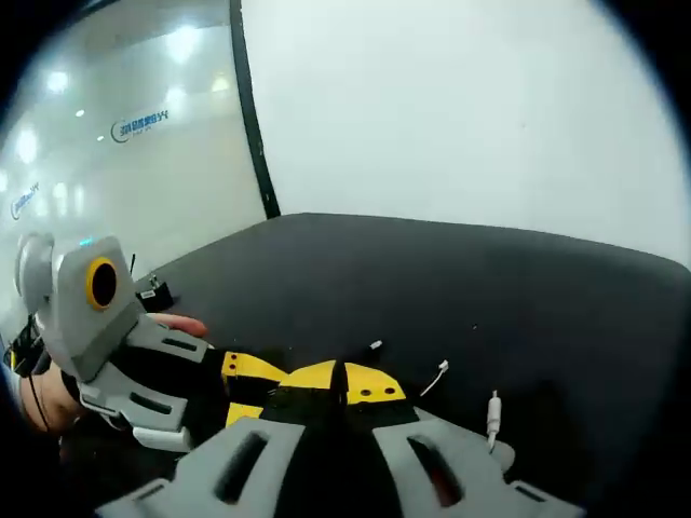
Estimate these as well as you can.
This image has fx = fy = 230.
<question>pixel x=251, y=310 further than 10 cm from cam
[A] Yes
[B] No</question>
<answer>A</answer>
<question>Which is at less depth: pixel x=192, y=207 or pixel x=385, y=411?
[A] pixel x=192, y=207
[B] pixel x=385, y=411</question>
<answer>B</answer>
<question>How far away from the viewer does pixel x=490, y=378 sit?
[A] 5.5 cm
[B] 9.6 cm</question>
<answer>B</answer>
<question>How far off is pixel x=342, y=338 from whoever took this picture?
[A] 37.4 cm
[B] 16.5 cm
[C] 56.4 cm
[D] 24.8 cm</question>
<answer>B</answer>
